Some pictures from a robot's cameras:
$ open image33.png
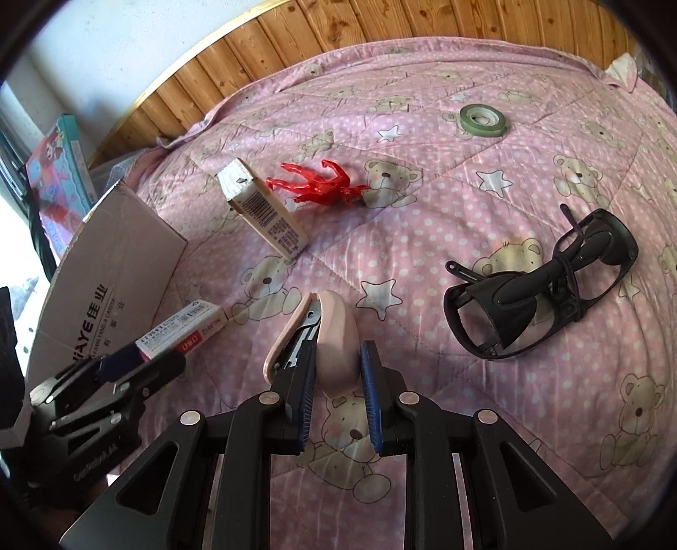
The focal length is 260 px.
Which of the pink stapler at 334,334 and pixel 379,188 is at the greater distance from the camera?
My answer is pixel 379,188.

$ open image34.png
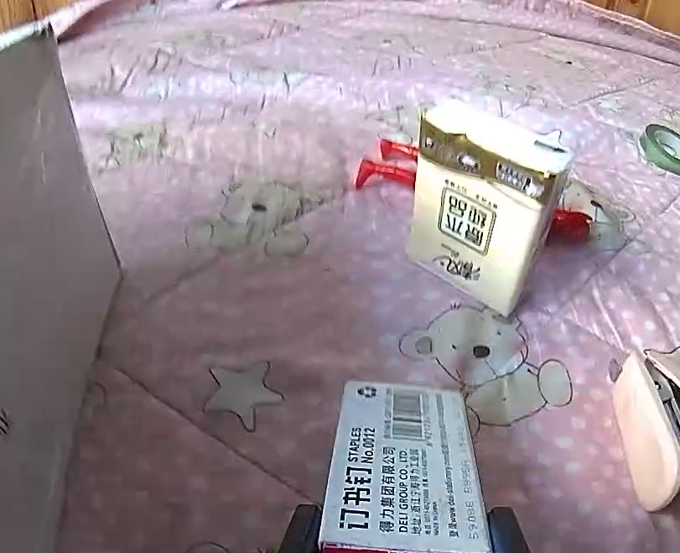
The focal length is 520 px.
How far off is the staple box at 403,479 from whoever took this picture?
11.2cm from the camera.

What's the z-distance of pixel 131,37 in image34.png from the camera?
It's 45.6cm away.

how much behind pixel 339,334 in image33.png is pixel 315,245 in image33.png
It's 7.9cm farther away.

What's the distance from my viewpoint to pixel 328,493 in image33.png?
I'd estimate 10.6cm.

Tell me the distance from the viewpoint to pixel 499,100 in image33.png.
Around 21.3cm.

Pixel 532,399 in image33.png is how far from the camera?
Around 9.3cm.

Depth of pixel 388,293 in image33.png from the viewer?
About 15.5cm from the camera.

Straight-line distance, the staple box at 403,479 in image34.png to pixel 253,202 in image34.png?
It's about 18.1cm.

